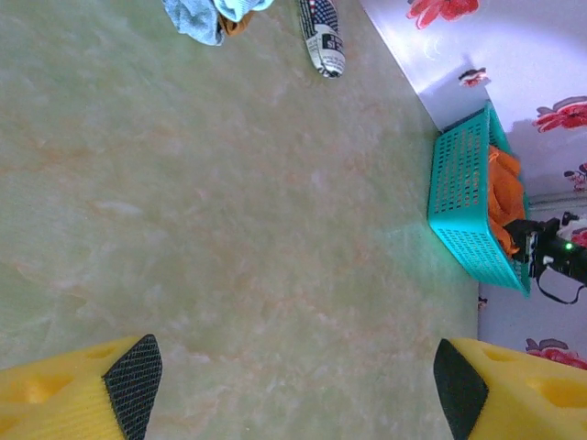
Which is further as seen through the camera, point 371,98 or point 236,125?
point 371,98

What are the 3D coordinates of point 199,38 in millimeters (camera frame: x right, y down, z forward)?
(-74, -143, 282)

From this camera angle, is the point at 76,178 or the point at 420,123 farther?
the point at 420,123

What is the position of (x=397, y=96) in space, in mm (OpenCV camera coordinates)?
(171, -202, 589)

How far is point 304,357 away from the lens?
0.35 meters

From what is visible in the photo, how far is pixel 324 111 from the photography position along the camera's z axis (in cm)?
42.6

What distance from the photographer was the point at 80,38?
22.7cm

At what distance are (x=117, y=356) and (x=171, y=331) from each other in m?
0.19

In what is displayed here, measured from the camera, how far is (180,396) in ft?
0.83

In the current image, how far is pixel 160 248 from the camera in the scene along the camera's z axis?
25.4 centimetres

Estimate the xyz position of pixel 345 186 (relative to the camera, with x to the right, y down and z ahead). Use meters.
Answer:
(0.064, -0.041, 0.443)

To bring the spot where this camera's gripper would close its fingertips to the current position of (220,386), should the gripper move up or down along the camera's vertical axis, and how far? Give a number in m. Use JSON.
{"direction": "down", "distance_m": 0.100}

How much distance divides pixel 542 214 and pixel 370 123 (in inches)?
24.30

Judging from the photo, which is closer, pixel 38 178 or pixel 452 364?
pixel 452 364

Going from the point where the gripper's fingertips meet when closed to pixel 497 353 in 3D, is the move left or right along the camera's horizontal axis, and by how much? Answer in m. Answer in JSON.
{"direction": "right", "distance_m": 0.044}

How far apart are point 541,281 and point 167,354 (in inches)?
33.81

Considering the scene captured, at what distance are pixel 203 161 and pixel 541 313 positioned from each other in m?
0.83

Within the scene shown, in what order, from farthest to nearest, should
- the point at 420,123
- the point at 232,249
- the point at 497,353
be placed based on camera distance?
the point at 420,123, the point at 232,249, the point at 497,353

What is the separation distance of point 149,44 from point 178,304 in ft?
0.63

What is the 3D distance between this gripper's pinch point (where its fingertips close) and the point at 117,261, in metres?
0.18

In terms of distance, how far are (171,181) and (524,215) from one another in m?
0.85

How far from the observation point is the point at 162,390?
0.800 feet

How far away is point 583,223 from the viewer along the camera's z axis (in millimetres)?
651

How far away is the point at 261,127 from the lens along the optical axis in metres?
0.34

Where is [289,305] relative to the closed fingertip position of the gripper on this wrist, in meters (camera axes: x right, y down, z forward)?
(-0.005, 0.053, 0.252)

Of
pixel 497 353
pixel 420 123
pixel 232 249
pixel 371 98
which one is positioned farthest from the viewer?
pixel 420 123

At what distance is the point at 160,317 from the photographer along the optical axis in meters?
0.25
